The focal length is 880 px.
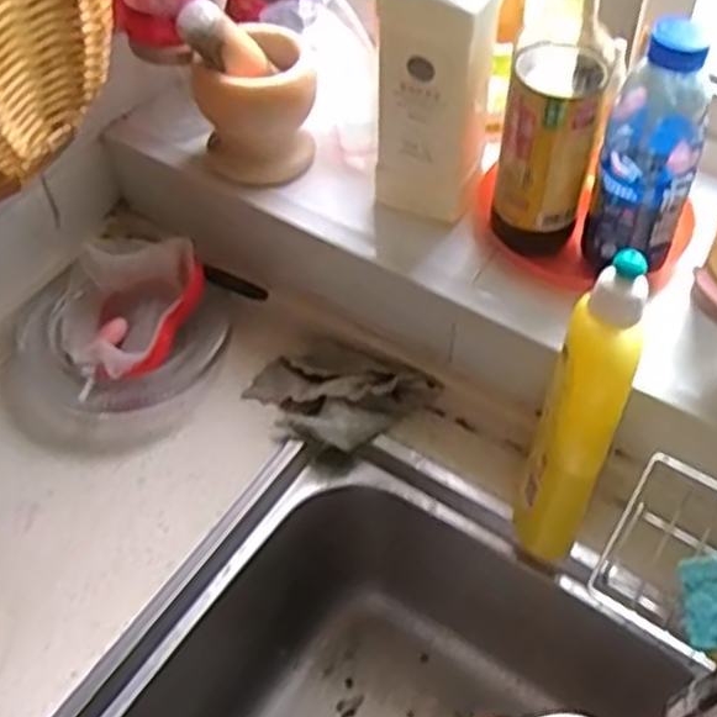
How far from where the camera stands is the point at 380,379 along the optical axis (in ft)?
2.445

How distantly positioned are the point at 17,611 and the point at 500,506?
0.368 m

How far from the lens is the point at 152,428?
77.5 cm

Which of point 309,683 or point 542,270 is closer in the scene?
point 542,270

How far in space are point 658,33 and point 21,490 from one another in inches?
23.32

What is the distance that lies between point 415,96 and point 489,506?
13.06 inches

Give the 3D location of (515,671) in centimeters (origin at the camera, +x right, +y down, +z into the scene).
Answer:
(14.9, 28.8, 84.2)

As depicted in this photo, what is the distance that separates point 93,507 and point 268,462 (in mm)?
140

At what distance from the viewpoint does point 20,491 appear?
0.739 meters

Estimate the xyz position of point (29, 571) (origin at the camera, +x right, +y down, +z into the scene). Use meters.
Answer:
(-0.244, 0.156, 0.703)

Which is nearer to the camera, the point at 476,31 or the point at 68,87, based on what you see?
the point at 476,31

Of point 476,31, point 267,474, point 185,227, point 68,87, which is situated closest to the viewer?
point 476,31

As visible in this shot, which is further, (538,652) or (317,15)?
(538,652)

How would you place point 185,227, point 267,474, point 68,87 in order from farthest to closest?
point 185,227, point 267,474, point 68,87

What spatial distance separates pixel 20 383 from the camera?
31.48 inches

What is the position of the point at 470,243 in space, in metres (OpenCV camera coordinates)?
(0.095, -0.097, 0.721)

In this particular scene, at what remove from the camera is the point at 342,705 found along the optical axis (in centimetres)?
83.6

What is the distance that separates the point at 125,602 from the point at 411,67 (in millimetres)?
442

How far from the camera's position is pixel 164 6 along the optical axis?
70.6 centimetres

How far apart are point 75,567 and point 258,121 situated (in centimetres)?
37.2

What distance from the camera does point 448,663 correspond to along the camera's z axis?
33.12 inches

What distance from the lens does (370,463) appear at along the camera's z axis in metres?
0.742

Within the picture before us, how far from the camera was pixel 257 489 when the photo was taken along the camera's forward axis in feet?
2.390
